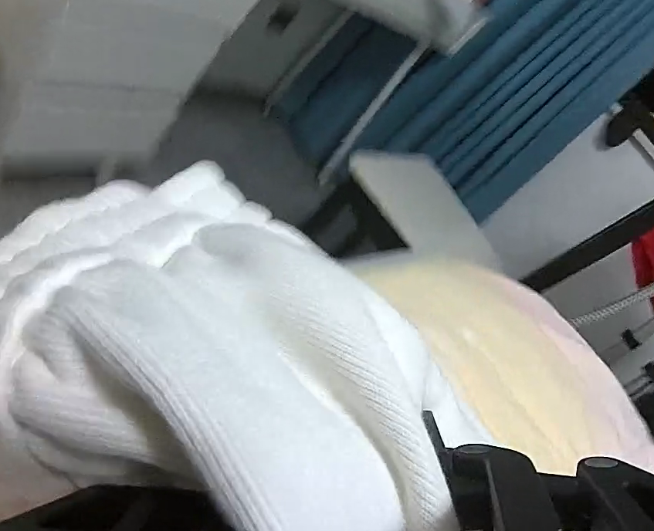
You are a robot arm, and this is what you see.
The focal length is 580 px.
Query: From this vantage point, how far off is point (615,78) (meters)? Format: JSON
Result: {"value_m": 1.51}
Query: For this image, determine the depth of point (239,174). Measure in meters. Format: JSON
Result: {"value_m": 1.68}
Query: which one closer to camera, point (286,121) or point (587,2)? Format: JSON
Result: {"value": "point (587,2)"}
Query: Between point (185,23) and point (617,35), which is at greater depth? Format: JSON
Result: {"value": "point (617,35)"}
Query: Tell me the distance from the camera to point (448,241). Measure in meters. Format: JSON
Result: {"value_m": 1.22}
Query: dist point (448,241) to point (185,23) (meters)? Format: JSON
Result: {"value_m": 0.70}
